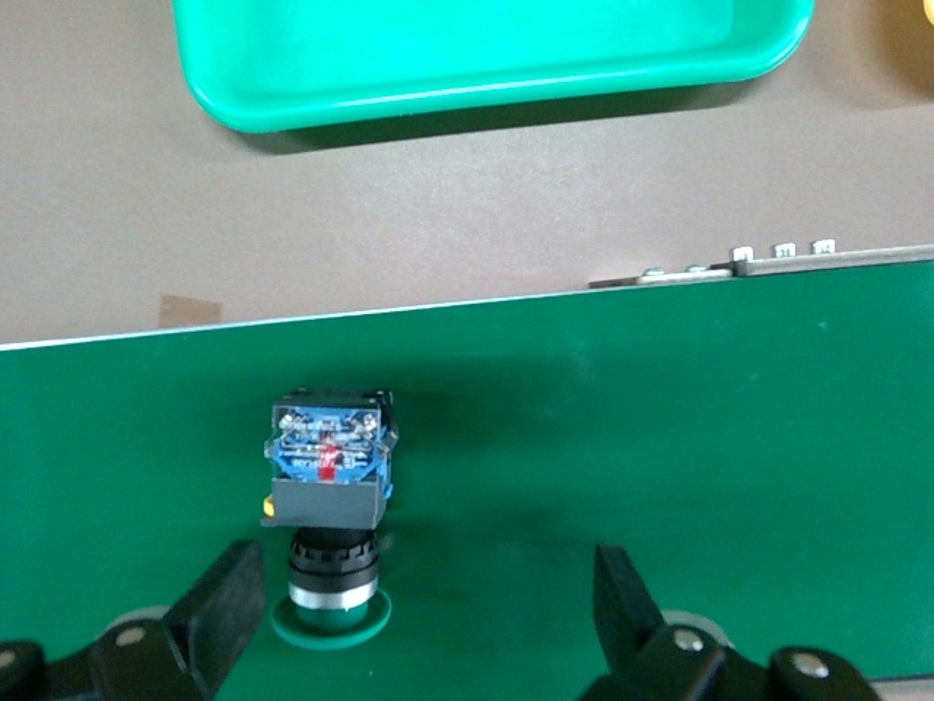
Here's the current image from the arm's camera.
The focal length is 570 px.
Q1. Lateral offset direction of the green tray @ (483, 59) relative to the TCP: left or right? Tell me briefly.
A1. The green tray @ (483, 59)? right.

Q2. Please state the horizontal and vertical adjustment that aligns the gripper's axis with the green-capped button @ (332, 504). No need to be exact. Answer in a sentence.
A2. Jog 31 mm to the left and 14 mm up.

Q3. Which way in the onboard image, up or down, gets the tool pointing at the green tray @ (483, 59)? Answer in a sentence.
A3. Move up in the image.

